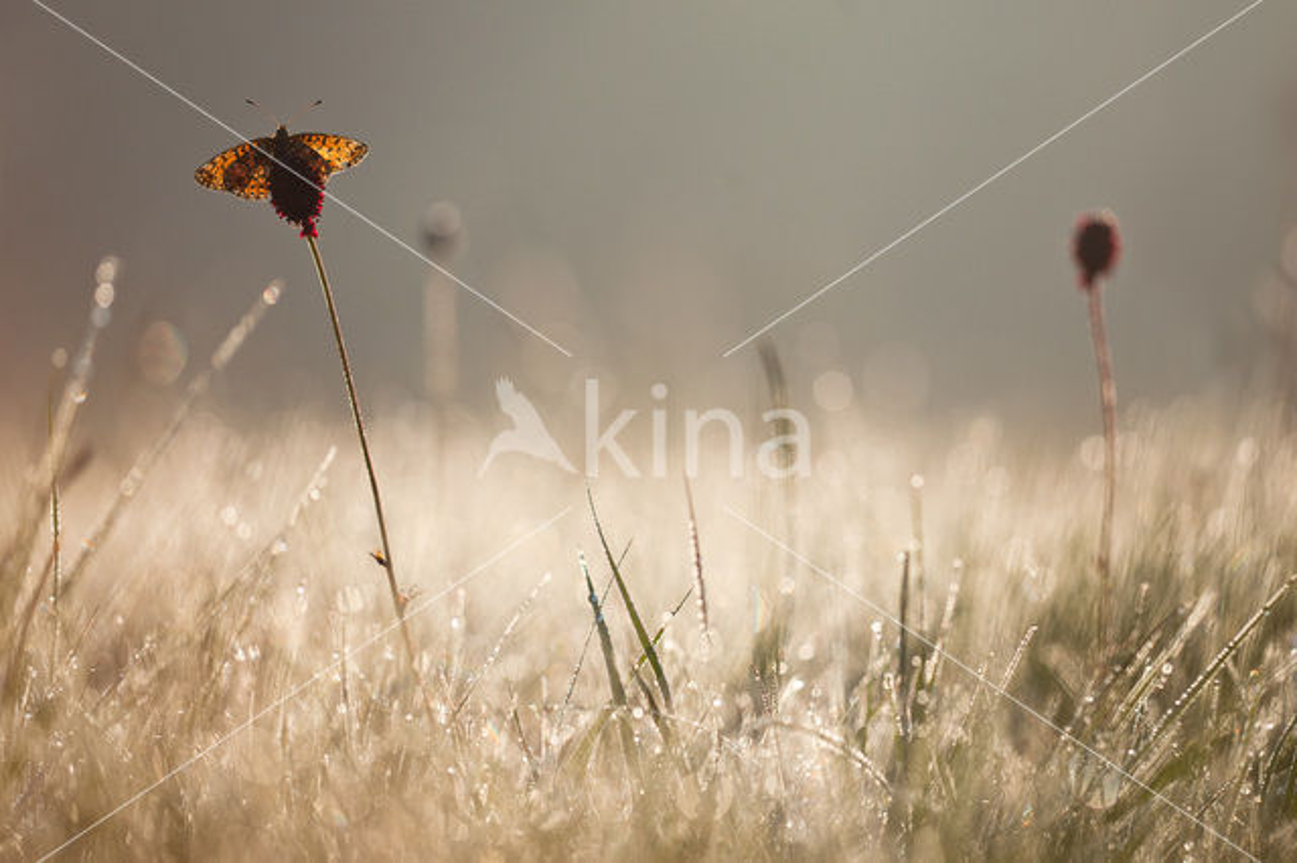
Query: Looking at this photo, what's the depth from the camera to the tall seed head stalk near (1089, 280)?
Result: 15.0 in.
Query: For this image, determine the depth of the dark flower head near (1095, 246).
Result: 14.9 in.
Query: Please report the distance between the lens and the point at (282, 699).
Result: 11.4 in.
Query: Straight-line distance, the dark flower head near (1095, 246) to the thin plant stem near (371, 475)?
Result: 8.2 in.
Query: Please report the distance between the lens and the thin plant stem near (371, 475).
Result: 11.1 in.
